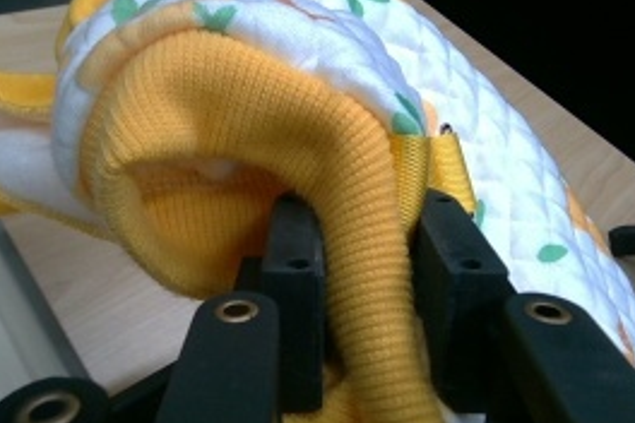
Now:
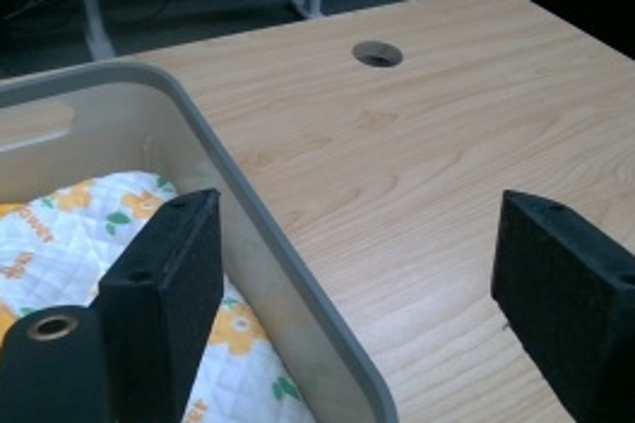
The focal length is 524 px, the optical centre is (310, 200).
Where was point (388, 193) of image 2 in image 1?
hidden
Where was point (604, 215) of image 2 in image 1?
hidden
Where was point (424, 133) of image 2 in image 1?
hidden
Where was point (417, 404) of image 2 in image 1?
out of view
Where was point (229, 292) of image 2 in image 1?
hidden
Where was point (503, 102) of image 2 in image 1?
hidden
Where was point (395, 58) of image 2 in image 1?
hidden
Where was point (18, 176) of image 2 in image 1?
out of view
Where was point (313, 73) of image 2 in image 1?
hidden
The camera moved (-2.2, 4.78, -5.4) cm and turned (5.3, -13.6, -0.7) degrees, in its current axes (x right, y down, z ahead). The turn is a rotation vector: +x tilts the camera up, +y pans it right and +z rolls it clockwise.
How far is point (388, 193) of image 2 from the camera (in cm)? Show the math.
Match in image 1: hidden, so can't triangulate
Estimated depth ≈ 37.1 cm
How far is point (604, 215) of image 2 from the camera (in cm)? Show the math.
Match in image 1: hidden, so can't triangulate
Estimated depth ≈ 37.3 cm
